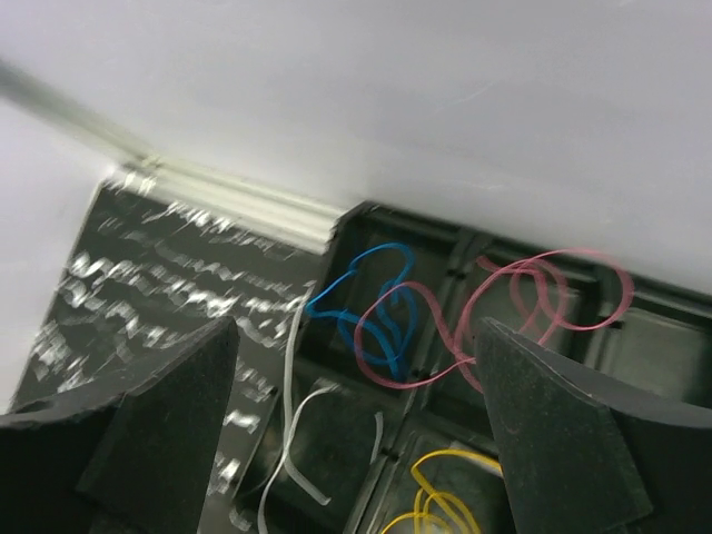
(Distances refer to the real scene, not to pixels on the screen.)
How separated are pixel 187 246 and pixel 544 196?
16.74 inches

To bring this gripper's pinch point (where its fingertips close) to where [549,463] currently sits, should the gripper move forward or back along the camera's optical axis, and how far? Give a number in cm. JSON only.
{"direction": "back", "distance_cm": 5.7}

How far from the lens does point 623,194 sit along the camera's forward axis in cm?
24.3

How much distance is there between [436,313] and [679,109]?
0.23 meters

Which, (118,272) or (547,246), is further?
(118,272)

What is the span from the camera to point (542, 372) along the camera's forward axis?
0.10m

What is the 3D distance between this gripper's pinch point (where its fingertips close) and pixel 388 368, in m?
0.26

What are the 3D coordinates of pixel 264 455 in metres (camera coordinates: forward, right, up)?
(0.414, -0.092, -0.175)

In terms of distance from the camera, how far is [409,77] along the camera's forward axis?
20.4cm

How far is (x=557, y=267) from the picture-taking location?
383 mm

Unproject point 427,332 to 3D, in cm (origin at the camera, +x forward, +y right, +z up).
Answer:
(36.4, 5.6, -5.0)

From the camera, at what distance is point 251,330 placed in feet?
1.64

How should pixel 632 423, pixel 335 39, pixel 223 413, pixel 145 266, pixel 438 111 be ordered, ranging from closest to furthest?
1. pixel 632 423
2. pixel 223 413
3. pixel 335 39
4. pixel 438 111
5. pixel 145 266

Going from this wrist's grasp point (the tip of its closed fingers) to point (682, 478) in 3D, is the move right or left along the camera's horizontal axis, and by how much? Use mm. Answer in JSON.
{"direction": "right", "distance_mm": 43}

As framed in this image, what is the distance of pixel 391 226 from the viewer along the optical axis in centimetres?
43.9

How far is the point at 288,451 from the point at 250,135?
1.048 ft

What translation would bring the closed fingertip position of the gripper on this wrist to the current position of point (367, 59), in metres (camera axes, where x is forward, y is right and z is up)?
(0.052, 0.005, 0.118)

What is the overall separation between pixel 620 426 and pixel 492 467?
0.29 m

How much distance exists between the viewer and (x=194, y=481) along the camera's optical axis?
0.11 meters

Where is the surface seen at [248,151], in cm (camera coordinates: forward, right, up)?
(42.9, -11.0, 11.8)

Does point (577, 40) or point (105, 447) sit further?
point (577, 40)

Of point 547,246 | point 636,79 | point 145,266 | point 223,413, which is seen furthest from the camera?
point 145,266

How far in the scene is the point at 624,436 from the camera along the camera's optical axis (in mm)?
66

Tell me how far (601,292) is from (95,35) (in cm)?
41.6

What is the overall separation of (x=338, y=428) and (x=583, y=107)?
0.37 metres

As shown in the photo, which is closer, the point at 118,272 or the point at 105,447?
the point at 105,447

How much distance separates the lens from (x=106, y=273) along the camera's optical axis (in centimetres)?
57.3
